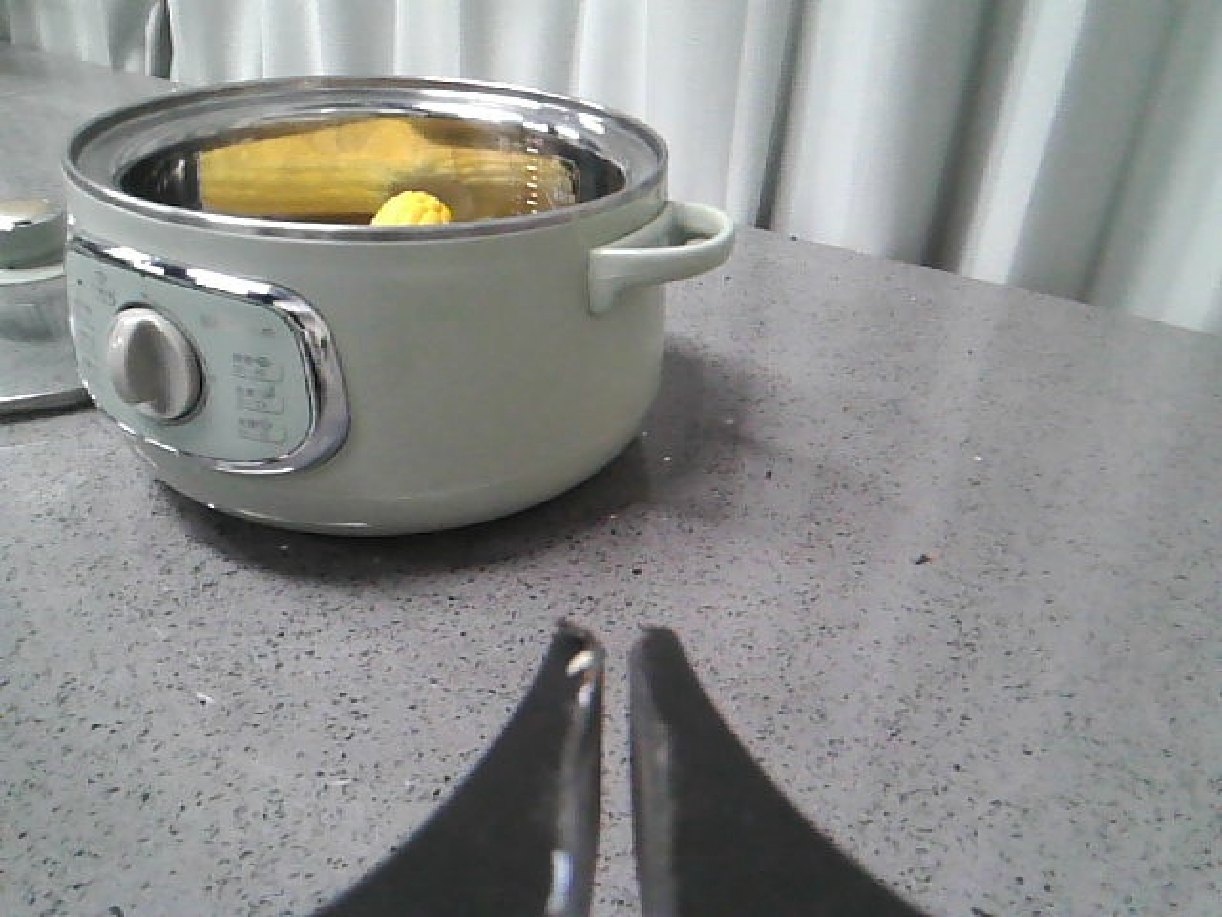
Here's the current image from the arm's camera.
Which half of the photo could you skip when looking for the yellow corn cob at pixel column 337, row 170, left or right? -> right
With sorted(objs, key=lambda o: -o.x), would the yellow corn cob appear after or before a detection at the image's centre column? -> after
